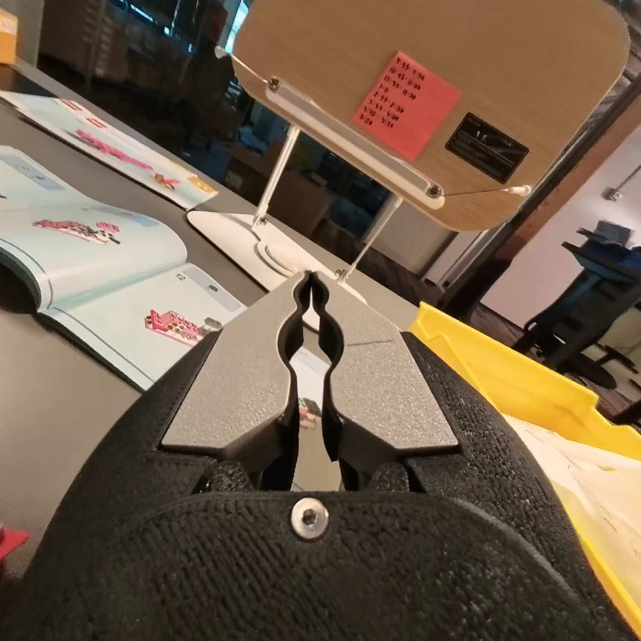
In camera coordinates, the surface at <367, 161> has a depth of 30 centimeters.
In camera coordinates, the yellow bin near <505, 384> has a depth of 27 centimeters.
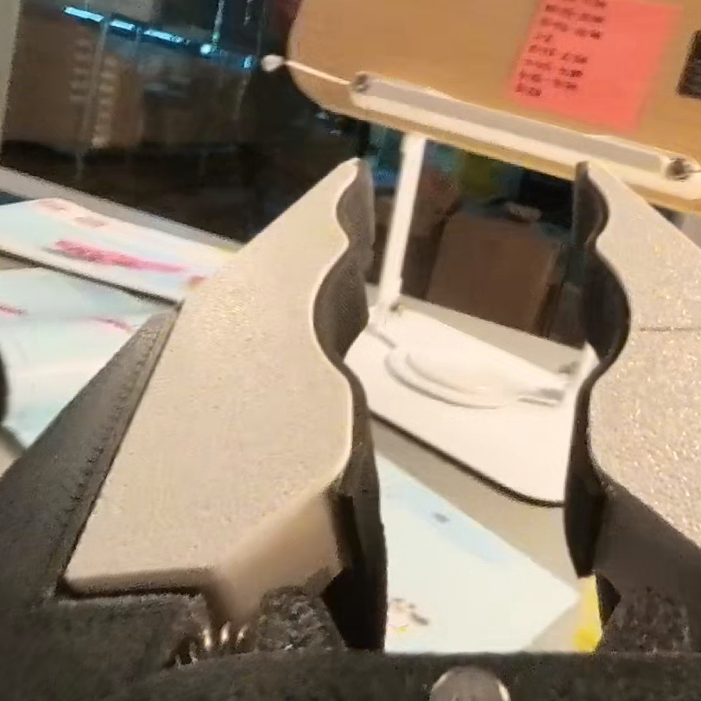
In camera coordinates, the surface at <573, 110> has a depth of 36 centimeters.
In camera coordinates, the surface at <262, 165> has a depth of 429 centimeters.
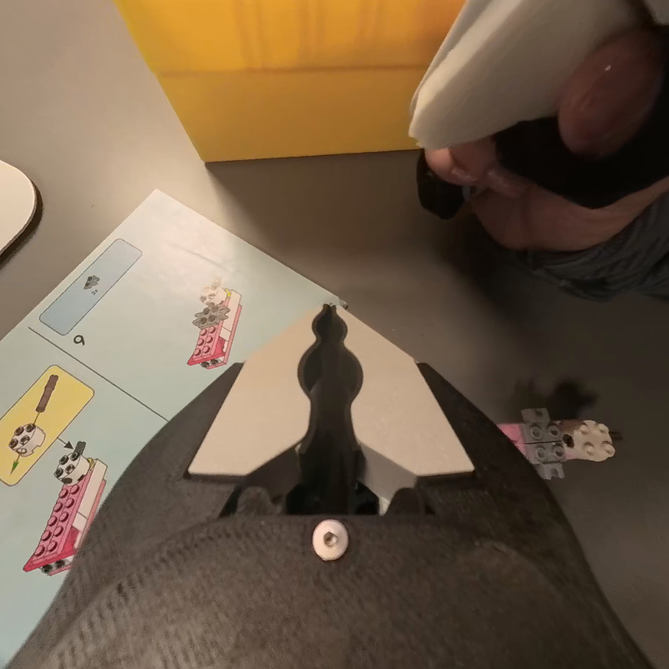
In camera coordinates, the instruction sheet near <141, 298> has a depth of 15 centimeters.
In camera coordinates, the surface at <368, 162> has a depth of 19 centimeters.
